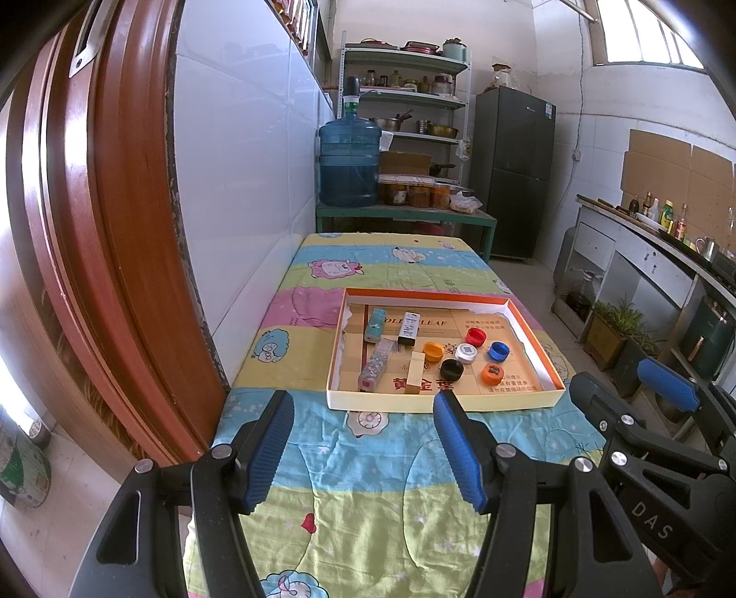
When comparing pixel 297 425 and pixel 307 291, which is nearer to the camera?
pixel 297 425

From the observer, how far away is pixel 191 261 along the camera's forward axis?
22.9 centimetres

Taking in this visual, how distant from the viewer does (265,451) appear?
0.08m

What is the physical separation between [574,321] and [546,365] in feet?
4.46

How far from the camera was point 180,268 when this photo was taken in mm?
211

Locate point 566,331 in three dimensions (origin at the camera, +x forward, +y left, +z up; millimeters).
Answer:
(1342, -1171, -61)

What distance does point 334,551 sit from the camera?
0.572 ft

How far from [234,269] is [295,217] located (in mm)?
407

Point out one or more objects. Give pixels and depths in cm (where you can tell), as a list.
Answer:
- tray [418, 402]: 28.9 cm
- high barred window [653, 37]
- striped cartoon-print quilt [369, 460]: 25.2 cm

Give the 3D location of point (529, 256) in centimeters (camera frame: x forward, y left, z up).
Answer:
(218.5, -147.8, 58.2)

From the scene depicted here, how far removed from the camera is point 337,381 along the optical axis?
1.106ft

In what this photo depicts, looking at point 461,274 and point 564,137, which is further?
point 564,137

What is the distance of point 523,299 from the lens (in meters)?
1.63

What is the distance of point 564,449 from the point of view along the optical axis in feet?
0.81

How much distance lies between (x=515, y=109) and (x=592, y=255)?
1266 mm

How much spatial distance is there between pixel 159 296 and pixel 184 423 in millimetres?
129

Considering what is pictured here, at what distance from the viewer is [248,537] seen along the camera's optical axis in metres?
0.17

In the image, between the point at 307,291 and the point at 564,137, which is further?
the point at 564,137
